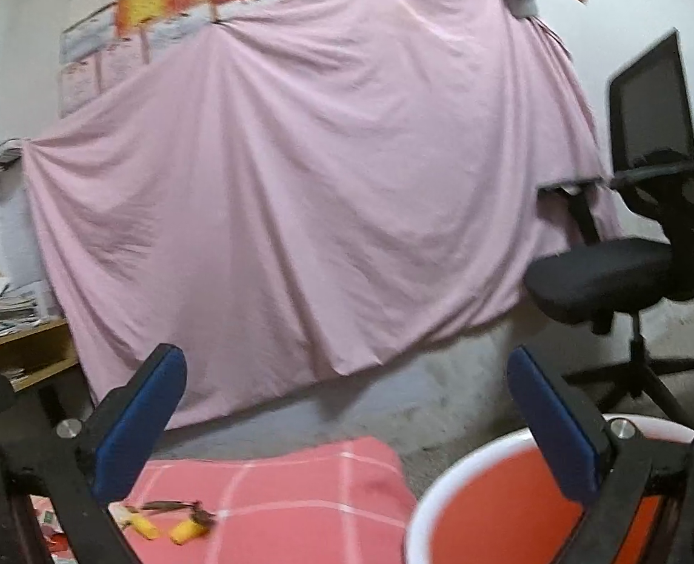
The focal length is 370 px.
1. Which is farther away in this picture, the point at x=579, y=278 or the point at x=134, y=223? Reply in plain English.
The point at x=134, y=223 is the more distant one.
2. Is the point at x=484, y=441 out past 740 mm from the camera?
yep
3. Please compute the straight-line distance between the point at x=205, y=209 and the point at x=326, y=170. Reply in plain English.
Around 369 mm.
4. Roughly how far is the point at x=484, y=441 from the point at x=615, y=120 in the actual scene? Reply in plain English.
1064 mm or so.
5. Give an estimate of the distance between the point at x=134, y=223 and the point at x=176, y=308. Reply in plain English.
Straight line: 291 mm.
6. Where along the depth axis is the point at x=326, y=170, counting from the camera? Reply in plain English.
Depth: 984 mm.
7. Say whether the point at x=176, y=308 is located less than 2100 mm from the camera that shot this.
yep
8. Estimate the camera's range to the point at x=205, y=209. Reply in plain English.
Depth: 1006 mm.
